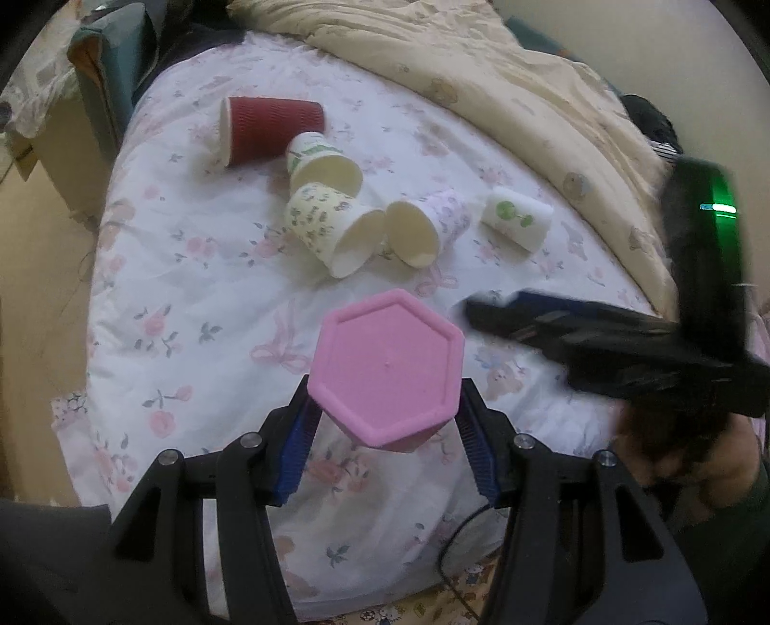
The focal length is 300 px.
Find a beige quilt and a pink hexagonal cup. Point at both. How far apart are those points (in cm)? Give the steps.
Beige quilt: at (546, 107), depth ~ 48.7 cm
Pink hexagonal cup: at (386, 369), depth ~ 8.8 cm
Difference across the image ~ 60.2 cm
Depth difference = 48.7 - 8.8 = 39.9 cm
Total distance = sqrt(difference across the image**2 + depth difference**2) = sqrt(60.2**2 + 39.9**2) = 72.2 cm
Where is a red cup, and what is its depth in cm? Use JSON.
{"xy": [255, 127], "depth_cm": 24.7}
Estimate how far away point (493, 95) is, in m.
0.396
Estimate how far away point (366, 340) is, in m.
0.094
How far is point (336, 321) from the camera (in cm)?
9.8
